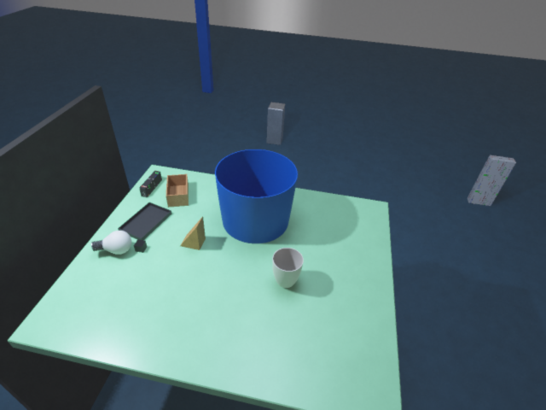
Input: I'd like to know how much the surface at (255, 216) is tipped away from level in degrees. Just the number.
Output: 86
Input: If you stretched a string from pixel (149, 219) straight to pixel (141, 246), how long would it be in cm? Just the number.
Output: 11.8
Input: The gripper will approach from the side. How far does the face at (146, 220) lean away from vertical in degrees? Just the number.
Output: 90
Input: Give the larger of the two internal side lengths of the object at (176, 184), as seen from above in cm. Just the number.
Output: 9.2
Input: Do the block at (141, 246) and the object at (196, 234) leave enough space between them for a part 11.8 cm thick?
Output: nope
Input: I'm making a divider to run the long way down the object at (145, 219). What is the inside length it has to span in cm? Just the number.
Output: 11.8
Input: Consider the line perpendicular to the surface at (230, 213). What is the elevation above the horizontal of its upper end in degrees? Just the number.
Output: 4
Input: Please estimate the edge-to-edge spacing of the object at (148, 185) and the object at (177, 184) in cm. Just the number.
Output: 3.5
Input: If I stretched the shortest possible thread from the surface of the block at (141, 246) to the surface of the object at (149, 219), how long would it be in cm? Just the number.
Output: 1.2
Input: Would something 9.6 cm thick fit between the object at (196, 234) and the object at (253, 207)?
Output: nope
